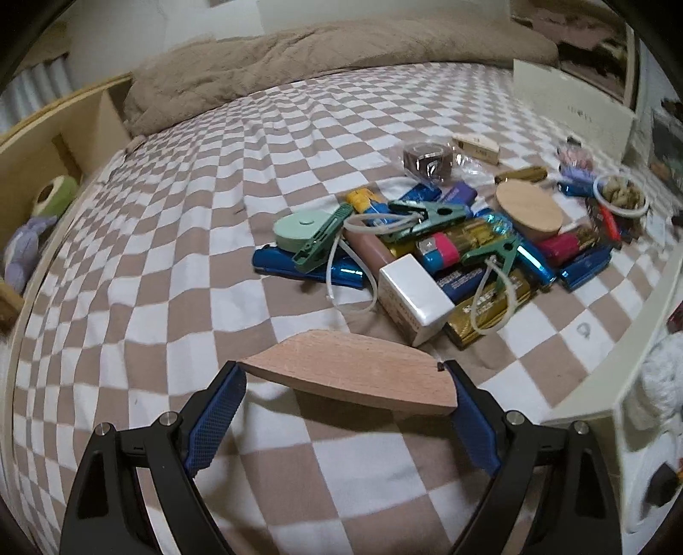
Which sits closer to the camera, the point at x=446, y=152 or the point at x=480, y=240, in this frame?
That would be the point at x=480, y=240.
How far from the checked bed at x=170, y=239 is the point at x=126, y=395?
I'd say 15.8 centimetres.
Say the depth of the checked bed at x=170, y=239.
It's about 21.9 centimetres away.
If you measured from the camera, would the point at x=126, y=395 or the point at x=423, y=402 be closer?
The point at x=423, y=402.
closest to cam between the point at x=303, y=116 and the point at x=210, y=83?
The point at x=303, y=116 is nearer the lens.
